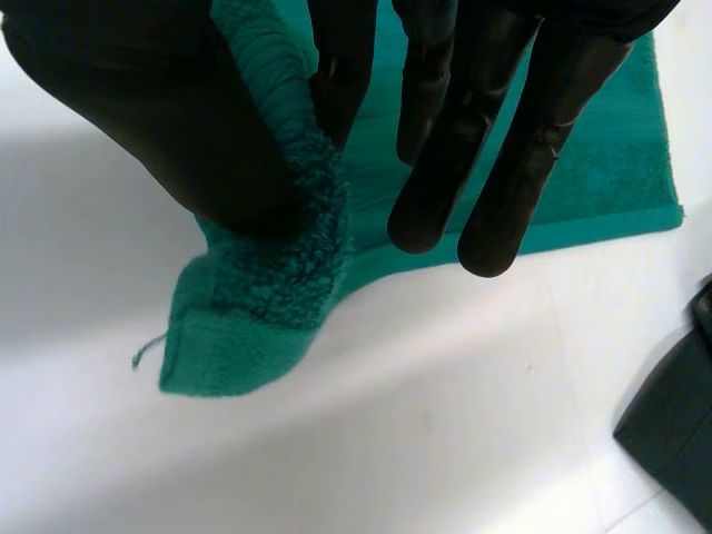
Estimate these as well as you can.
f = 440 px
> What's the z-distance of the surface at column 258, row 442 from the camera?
8.0 inches.
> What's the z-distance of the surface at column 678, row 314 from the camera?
12.5 inches.
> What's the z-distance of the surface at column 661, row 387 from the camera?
11.8 inches.
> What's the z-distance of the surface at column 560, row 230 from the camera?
10.9 inches.
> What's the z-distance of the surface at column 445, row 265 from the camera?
9.7 inches.
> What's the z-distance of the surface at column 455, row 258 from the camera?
9.8 inches.
